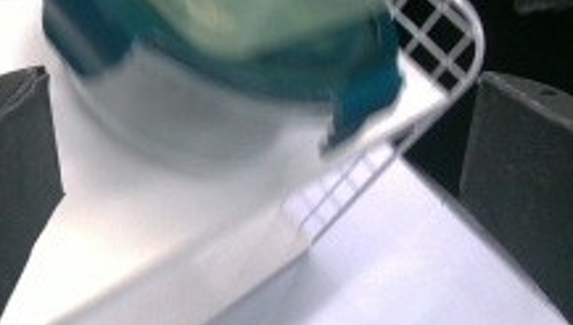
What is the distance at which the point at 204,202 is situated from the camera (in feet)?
0.756

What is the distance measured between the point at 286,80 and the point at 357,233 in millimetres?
395

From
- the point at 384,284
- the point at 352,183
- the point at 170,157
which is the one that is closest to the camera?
the point at 170,157

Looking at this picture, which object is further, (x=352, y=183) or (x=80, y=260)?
(x=352, y=183)

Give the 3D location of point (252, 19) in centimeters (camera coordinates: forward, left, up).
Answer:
(17.3, 1.1, 4.4)

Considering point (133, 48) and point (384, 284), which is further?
point (384, 284)

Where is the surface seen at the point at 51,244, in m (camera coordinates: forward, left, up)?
(0.186, 0.079, -0.027)

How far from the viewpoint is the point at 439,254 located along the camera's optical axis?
610 millimetres

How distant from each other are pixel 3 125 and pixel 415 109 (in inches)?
11.94

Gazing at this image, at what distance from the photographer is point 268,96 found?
7.38 inches

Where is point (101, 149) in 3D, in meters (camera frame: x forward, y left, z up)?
(0.221, 0.073, 0.005)

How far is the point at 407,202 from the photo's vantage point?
0.639 metres

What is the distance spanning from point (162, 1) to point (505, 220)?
0.125m

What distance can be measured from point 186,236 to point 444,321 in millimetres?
400

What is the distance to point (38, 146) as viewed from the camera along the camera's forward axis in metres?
0.097

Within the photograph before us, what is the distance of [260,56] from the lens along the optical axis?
7.59 inches

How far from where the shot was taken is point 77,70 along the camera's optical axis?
0.187 meters

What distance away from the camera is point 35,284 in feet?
0.576

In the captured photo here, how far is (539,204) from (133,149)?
165 millimetres

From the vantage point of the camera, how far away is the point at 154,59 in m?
0.175

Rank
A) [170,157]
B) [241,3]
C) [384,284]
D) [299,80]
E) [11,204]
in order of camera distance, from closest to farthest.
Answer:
[11,204]
[241,3]
[299,80]
[170,157]
[384,284]

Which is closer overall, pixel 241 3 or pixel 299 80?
pixel 241 3

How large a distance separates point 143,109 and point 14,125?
124mm
